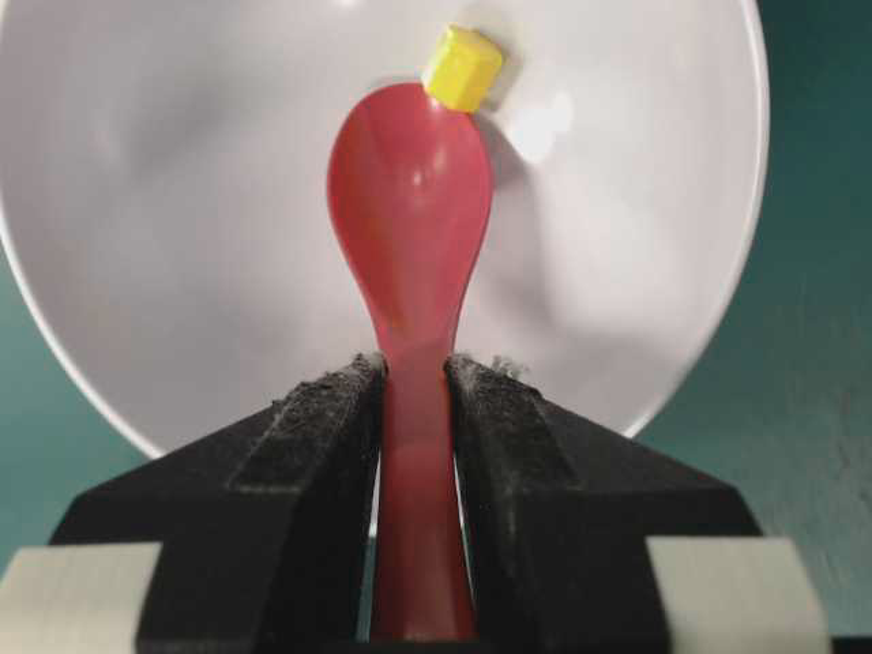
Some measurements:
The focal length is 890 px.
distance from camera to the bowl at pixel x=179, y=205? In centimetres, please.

About 21.3 centimetres.

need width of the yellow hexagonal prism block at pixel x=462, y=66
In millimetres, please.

The yellow hexagonal prism block at pixel x=462, y=66: about 16 millimetres.

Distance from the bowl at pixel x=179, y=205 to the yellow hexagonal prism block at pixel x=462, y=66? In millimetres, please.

The distance is about 75 millimetres.

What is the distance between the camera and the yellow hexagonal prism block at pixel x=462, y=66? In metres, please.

Around 0.194 metres.

